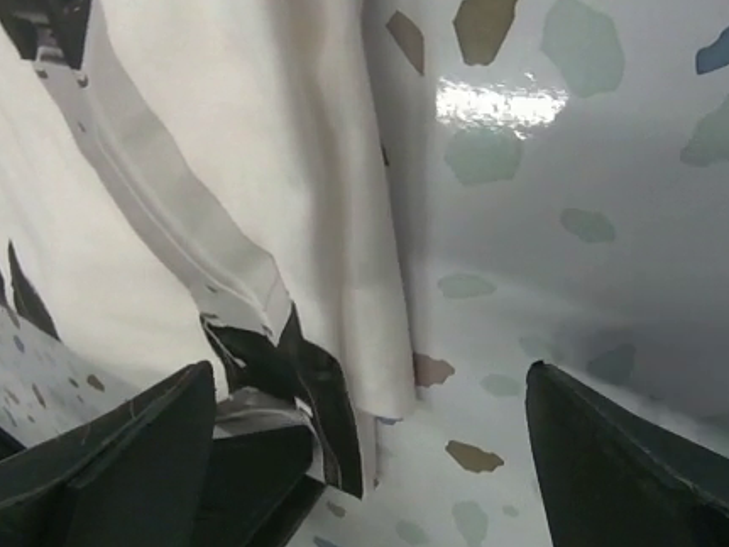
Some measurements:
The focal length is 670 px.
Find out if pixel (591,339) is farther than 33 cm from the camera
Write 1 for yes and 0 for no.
0

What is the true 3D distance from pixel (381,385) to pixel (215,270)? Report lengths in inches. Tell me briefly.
Going straight from pixel (381,385) to pixel (215,270) covers 2.3 in.

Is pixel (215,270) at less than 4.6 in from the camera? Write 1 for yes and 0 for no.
0

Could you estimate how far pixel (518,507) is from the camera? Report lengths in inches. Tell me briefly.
Pixel (518,507) is at a depth of 7.4 in.

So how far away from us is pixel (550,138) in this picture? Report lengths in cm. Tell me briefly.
The range from the camera to pixel (550,138) is 13.3 cm.

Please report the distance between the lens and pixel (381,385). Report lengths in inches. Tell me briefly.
The camera sees pixel (381,385) at a depth of 7.4 in.

